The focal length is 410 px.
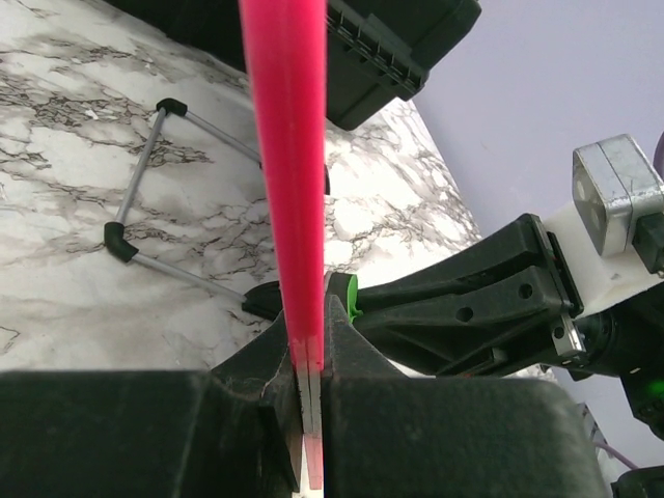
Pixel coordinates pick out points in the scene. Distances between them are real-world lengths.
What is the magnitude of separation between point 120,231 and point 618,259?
271 mm

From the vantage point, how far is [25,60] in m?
0.259

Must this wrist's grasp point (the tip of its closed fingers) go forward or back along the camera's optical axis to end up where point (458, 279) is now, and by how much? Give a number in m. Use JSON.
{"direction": "forward", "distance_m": 0.075}

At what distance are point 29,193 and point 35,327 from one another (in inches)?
3.07

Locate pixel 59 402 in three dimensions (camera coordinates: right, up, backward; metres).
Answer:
(-0.024, -0.013, -0.034)

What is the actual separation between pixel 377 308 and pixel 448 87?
708 millimetres

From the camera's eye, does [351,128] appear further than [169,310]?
Yes

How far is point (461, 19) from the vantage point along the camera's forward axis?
0.411 m

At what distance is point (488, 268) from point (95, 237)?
0.224 meters

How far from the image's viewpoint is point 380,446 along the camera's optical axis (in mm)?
32

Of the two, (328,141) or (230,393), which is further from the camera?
(328,141)

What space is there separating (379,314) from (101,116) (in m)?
0.233

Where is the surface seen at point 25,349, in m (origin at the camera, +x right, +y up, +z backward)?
(-0.145, -0.045, -0.188)

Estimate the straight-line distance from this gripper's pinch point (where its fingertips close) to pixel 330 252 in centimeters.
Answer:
24.6

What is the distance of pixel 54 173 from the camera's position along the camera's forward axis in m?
0.238

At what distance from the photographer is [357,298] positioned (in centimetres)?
23.7

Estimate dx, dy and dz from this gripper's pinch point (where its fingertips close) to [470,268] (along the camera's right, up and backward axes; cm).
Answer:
(8.1, 1.1, -7.3)

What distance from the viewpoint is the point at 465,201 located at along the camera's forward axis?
79.2 cm

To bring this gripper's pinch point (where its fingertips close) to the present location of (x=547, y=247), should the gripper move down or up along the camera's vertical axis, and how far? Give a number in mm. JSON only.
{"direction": "up", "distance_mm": 22}

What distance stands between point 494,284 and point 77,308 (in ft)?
0.716

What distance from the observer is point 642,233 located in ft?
0.547

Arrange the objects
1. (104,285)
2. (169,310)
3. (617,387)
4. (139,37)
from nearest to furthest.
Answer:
(104,285) → (169,310) → (139,37) → (617,387)

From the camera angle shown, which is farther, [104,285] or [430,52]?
[430,52]

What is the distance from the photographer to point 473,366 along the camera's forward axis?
232 mm

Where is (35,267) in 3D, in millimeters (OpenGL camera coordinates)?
(-154, -7, -207)

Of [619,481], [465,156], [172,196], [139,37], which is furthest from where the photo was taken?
[465,156]

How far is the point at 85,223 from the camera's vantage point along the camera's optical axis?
236mm
